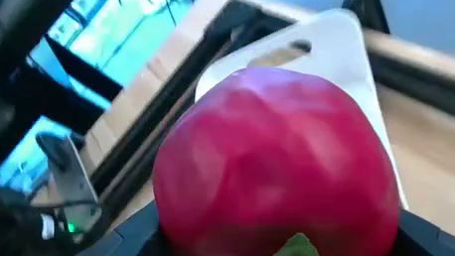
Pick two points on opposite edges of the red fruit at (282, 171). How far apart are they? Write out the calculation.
Physical size ≈ 5.8 cm
Edge pixels: (154, 173), (391, 170)
Size in pixels = √((391 - 154)² + (173 - 170)²) = 237 px
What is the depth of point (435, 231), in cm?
7.5
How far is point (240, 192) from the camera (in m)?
0.07
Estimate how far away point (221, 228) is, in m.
0.07
